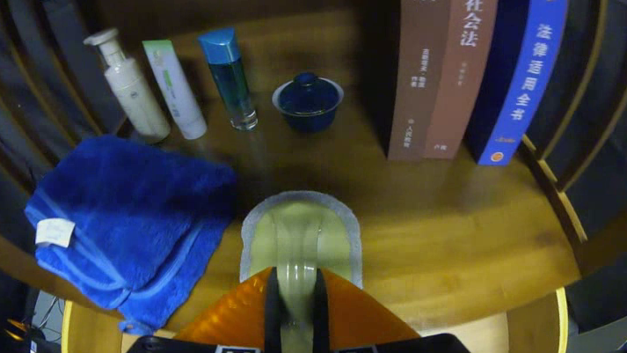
Could you tell me how far apart the wooden countertop @ (x=451, y=225) and the blue-capped bottle @ (x=231, y=80) really are? Answer in a sentence.

Measured in 3D, the distance from the wooden countertop @ (x=451, y=225) to the blue-capped bottle @ (x=231, y=80) is 26.6 centimetres.

How much greater is the camera distance to the blue-capped bottle @ (x=231, y=80) than to the wooden countertop @ (x=451, y=225)? Answer in a sentence.

Along the depth axis, the blue-capped bottle @ (x=231, y=80) lies beyond the wooden countertop @ (x=451, y=225) by 4.9 centimetres.

Tell me how far into the scene the dark blue lidded bowl @ (x=308, y=101) sits, measured from the camera. Answer in a sentence.

In this image, the depth of the dark blue lidded bowl @ (x=308, y=101) is roughly 28.2 centimetres.

Checking: how far is the white pump bottle @ (x=130, y=89) from my camera right now? Answer in a sentence.

The picture puts the white pump bottle @ (x=130, y=89) at a depth of 26.8 centimetres.

how far is the white tube @ (x=176, y=91) from the dark blue lidded bowl @ (x=308, y=101) in real life
Answer in a sentence.

Going straight from the dark blue lidded bowl @ (x=308, y=101) to the white tube @ (x=176, y=91) covers 14.6 centimetres.

Is the folded blue towel @ (x=130, y=225) located more distant from the camera compared to point (x=127, y=11)?

Nope

